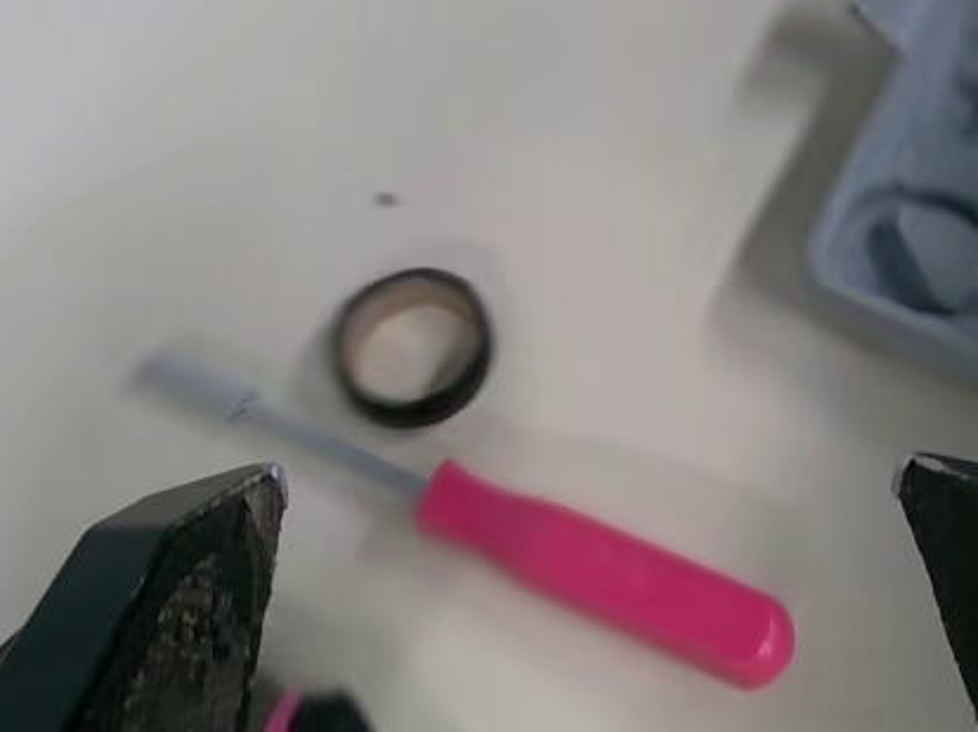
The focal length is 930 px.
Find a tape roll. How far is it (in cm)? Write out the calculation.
Pixel: (414, 291)
Endpoints: (336, 375), (490, 323)
Apparent size = sqrt((490 - 336)^2 + (375 - 323)^2) = 163 px
Physical size: about 4.0 cm
Depth = focal length * physical size / apparent size = 930 * 4.0 / 163 = 22.8 cm
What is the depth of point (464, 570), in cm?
20.4
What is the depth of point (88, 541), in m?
0.07
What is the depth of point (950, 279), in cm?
21.9
